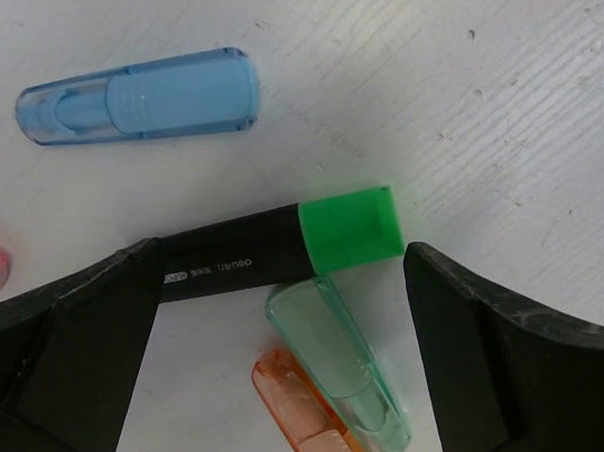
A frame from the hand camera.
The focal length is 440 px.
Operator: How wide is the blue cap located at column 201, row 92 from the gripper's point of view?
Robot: 0.9 inches
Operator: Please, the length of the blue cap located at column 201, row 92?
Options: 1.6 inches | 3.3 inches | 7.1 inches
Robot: 3.3 inches
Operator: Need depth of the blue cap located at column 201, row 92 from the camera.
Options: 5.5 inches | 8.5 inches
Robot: 5.5 inches
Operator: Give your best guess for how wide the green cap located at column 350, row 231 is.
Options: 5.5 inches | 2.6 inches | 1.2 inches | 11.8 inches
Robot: 1.2 inches
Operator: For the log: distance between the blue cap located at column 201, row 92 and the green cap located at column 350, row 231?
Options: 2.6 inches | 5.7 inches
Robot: 2.6 inches
